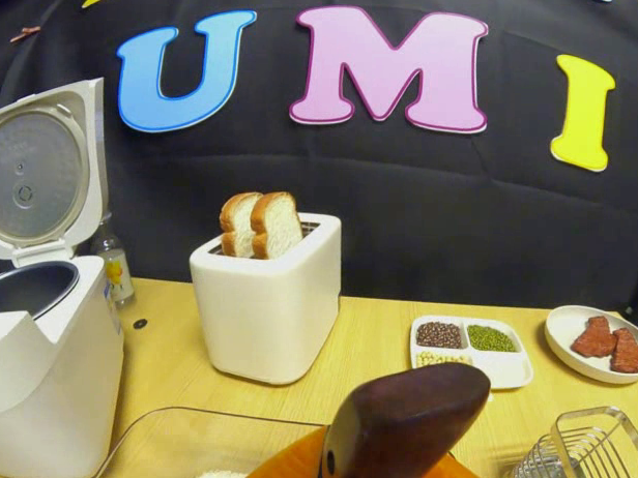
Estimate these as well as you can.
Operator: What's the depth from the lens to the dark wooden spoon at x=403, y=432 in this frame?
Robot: 2.0 inches or so.
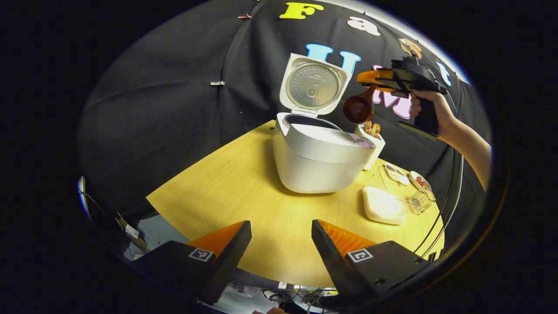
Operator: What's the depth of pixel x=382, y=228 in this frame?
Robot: 10.7 inches or so.
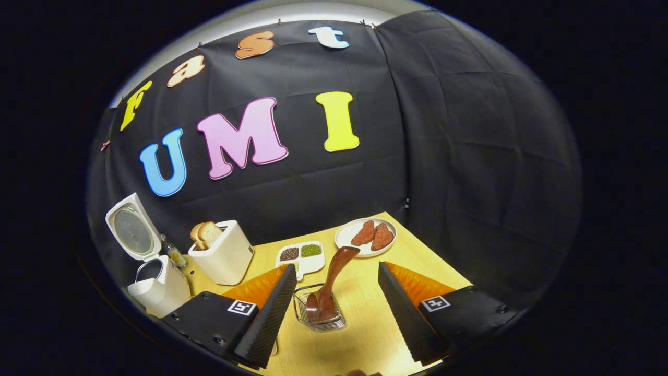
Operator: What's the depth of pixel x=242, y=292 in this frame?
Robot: 3.2 inches or so.
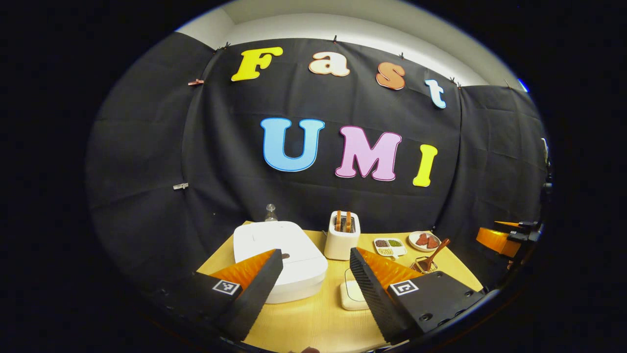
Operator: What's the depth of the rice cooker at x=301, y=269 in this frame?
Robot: 11.8 inches or so.
